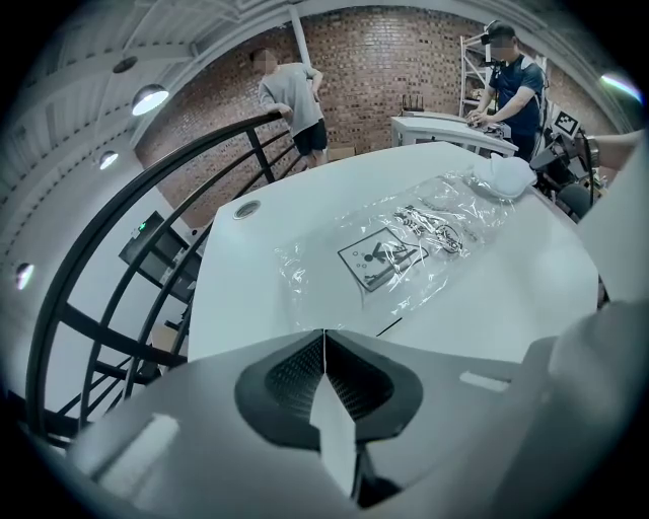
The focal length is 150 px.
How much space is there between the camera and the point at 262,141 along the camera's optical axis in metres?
2.245

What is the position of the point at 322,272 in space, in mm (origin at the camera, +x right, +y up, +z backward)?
(-1, -19, -175)

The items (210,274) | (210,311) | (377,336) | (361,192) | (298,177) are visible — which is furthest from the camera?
(298,177)

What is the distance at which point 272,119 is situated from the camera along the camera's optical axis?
3.472 ft

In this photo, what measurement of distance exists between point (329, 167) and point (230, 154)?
3.358 meters

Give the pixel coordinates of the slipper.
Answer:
(501, 174)

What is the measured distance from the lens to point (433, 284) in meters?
0.136

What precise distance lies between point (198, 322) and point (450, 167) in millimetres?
584

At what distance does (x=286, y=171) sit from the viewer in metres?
1.445

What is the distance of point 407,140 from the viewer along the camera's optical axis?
700 mm

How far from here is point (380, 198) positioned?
9.53 inches

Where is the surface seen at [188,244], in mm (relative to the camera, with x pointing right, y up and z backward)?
(-5044, 404, -4586)

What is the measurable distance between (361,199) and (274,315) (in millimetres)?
222

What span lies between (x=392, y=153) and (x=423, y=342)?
0.460 metres

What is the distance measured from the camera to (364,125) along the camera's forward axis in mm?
1844

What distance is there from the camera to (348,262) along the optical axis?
0.579 ft

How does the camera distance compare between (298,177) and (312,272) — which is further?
(298,177)

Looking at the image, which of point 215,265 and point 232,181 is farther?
point 232,181
